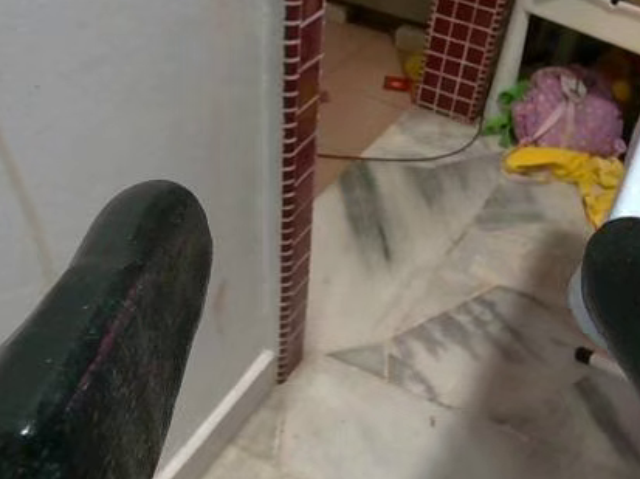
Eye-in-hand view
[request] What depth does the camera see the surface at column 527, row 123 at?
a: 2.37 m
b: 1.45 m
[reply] b
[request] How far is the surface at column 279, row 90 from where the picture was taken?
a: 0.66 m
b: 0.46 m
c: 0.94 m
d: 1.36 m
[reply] a
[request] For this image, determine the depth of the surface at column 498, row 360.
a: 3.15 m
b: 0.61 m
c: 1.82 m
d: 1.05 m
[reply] d
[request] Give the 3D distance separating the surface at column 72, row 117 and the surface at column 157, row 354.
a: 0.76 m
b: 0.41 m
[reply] b
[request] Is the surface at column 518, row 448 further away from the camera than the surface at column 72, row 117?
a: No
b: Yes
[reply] b
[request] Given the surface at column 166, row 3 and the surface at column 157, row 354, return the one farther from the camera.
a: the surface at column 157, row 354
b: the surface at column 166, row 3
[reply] b
